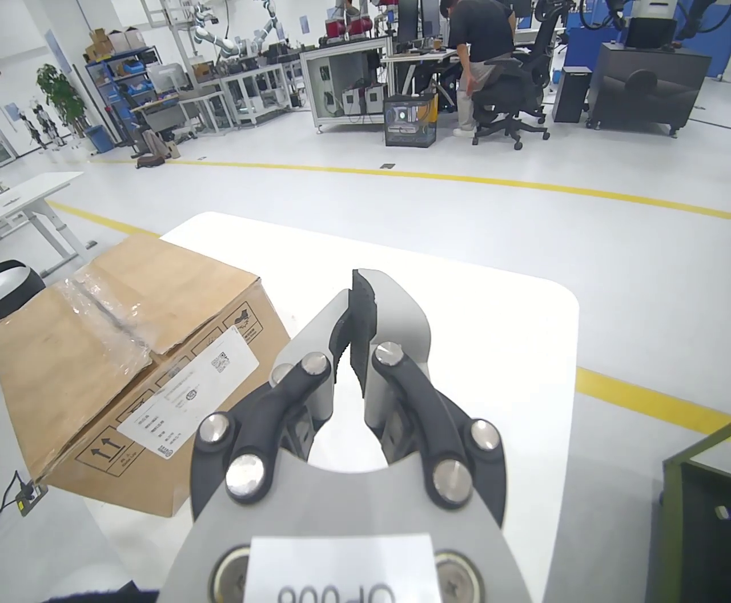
I'm wondering how far point (531, 417) is from the label located at (189, 394). (in m) A rough figure will do.
Answer:
0.4
How far is point (459, 80) located from point (321, 156) (m)? A rough figure will do.
Answer:
1.5
Assess if the label located at (189, 394) is at a larger distance from the camera than point (459, 80).
Answer:
No.
What distance is point (327, 100) from the camera at (m)? A rough figure will do.
Answer:
3.2
How far off is point (563, 34) from whoever took this picture (m)? A rough figure will do.
Answer:
2.6
What's the spatial distance between point (327, 100) and point (541, 535) (m)? A rough figure will do.
Answer:
3.9
Relative to point (531, 417), how far back does point (321, 156) sit (m)? A rough figure will do.
Answer:
2.5
